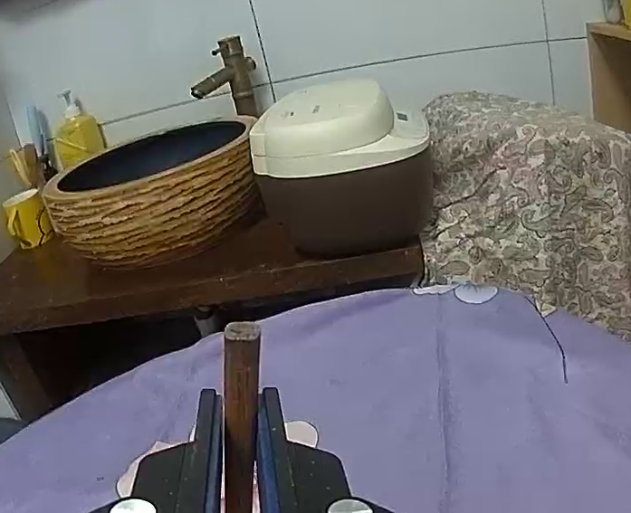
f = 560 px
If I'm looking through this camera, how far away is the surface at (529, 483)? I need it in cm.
35.0
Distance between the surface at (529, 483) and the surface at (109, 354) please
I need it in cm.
96.4
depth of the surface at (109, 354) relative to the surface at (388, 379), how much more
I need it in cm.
63.6
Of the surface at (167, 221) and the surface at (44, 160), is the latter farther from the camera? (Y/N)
Y.
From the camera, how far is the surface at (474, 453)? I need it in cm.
38.6
